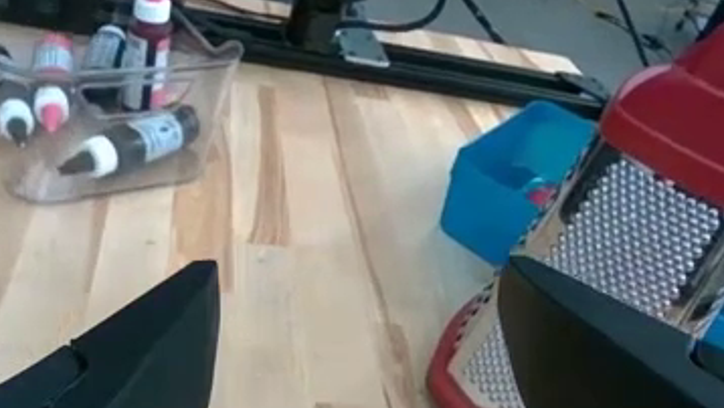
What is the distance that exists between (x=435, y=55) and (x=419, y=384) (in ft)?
1.580

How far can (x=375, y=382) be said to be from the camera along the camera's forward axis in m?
0.397

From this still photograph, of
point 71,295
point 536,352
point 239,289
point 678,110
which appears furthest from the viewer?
point 239,289

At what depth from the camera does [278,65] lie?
688 mm

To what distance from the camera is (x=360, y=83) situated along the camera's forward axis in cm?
71.6

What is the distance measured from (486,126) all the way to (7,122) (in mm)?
482

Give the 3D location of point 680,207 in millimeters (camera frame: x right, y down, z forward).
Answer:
(131, 1, 282)

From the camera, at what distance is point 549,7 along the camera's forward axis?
4.105m

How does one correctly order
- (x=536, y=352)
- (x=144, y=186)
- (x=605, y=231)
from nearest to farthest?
(x=536, y=352) < (x=605, y=231) < (x=144, y=186)

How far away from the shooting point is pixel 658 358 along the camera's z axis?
0.073 meters

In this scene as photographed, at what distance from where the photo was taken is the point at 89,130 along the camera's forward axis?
41.6 centimetres

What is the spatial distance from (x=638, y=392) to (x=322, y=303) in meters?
0.371

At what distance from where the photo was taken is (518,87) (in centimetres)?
78.4

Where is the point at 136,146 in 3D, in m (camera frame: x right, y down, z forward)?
(-0.157, -0.040, 0.445)

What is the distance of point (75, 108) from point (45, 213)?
0.078m

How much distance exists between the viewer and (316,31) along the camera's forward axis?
26.89 inches

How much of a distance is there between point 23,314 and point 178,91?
171 mm

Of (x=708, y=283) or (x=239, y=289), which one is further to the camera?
(x=239, y=289)

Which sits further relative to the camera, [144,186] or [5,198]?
[144,186]

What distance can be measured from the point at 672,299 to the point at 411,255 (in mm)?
227

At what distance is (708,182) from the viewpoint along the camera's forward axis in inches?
10.70

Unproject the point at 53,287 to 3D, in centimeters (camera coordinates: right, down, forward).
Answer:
(-18.4, 5.0, 38.0)

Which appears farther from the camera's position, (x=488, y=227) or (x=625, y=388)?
(x=488, y=227)
